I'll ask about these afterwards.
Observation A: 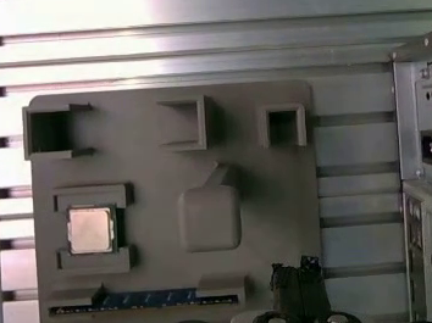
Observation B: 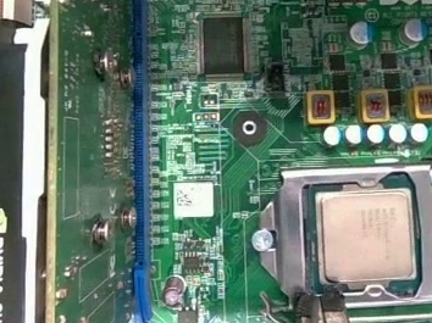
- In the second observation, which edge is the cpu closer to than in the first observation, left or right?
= right
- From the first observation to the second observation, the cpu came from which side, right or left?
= left
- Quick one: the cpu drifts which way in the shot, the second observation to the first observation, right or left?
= left
